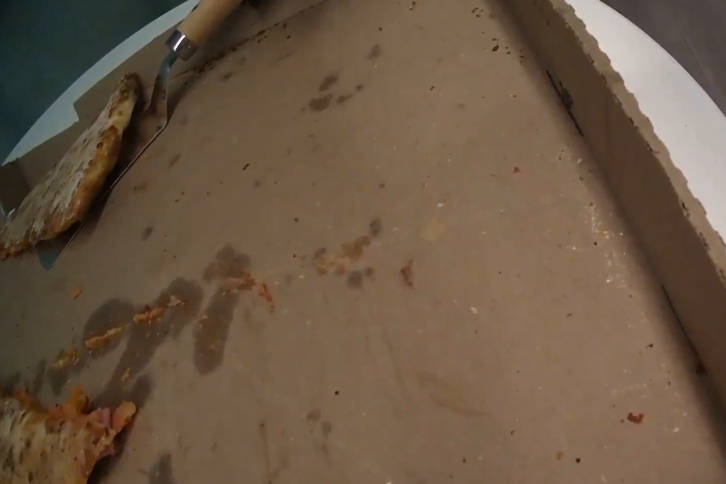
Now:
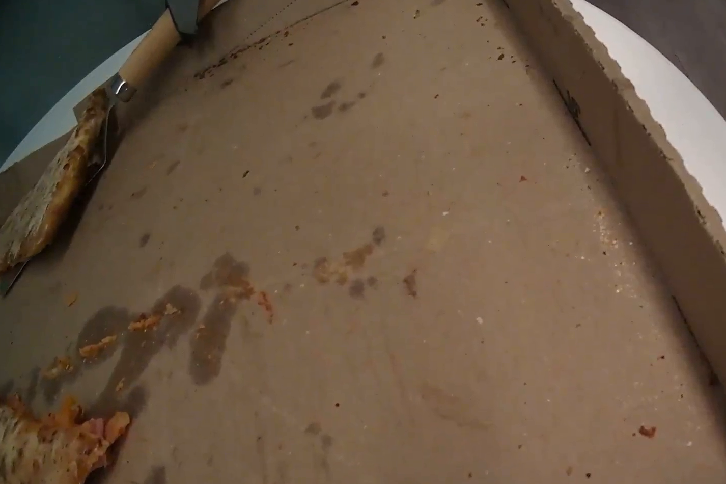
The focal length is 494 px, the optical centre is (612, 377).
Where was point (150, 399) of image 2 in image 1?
[156, 388]
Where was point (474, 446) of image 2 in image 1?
[468, 432]
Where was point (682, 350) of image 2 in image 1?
[672, 341]
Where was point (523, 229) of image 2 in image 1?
[520, 220]
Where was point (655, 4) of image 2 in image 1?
out of view
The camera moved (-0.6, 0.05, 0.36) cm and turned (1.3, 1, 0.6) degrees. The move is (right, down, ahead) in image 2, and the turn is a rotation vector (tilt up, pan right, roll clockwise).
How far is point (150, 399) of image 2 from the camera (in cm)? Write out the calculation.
Same point in image 1: (156, 388)
Lens distortion: too large to triangulate
Estimated depth ~ 18.1 cm
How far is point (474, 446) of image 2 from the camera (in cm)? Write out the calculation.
Same point in image 1: (468, 432)
Lens distortion: small
With the camera's turn undone = (468, 432) rotated by (-1.3, -1, -0.6) degrees = (459, 445)
Disparity in x = 459 - 474 = -15 px
Pixels from centre = 459 - 612 = -153 px
Depth = (focal length * move right - pixels from centre * move ahead) / disparity = (494 * (-0.6) - (-153) * 0.36) / (-15) = (-296.4 - (-55.08)) / (-15) = -241.32 / (-15) = 16.1 cm
